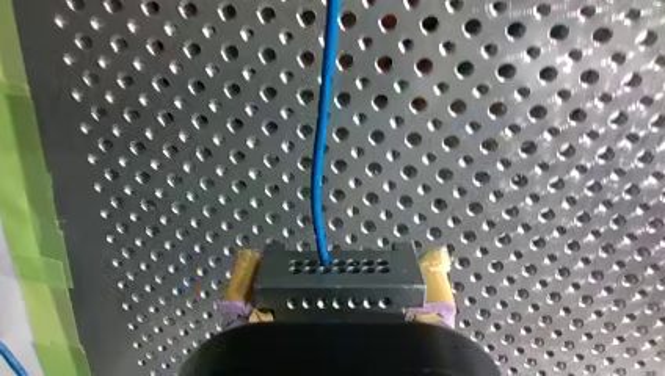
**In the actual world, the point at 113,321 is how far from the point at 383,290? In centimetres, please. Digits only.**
31.1

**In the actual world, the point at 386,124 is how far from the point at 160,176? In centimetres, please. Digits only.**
14.0

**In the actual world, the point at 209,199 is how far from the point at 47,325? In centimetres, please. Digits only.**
19.0

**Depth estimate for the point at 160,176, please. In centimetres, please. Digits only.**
28.8

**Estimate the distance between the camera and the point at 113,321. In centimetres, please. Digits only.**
35.7

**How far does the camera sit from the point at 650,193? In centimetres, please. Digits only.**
25.7

